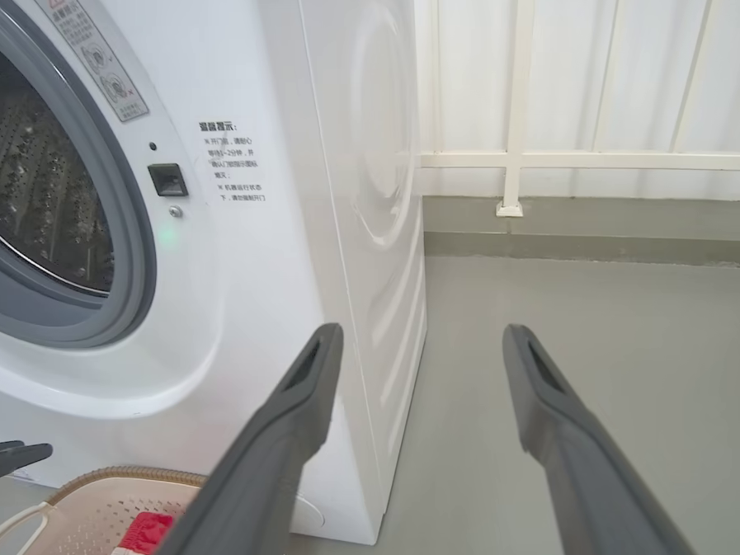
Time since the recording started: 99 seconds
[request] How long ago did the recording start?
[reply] 99 seconds ago
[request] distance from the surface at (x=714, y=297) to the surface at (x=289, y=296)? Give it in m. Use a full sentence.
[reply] The surface at (x=714, y=297) and the surface at (x=289, y=296) sit about 1.046m from each other.
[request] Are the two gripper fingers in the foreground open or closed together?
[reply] The gripper fingers are open, with a gap between them.
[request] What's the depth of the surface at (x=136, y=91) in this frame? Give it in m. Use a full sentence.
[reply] The surface at (x=136, y=91) lies at roughly 0.274m from the camera.
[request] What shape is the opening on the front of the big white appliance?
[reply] The opening is round.
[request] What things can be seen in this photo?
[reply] There is a washing machine, a basket with something red in it, a railing, a grey floor and gripper fingers.
